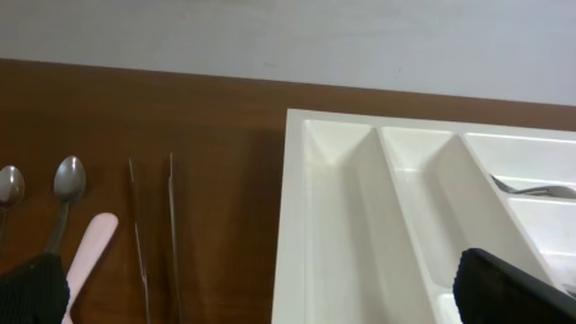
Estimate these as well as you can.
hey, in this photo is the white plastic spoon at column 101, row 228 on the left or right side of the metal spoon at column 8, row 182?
Right
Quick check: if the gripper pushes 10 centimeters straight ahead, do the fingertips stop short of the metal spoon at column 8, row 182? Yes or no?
Yes
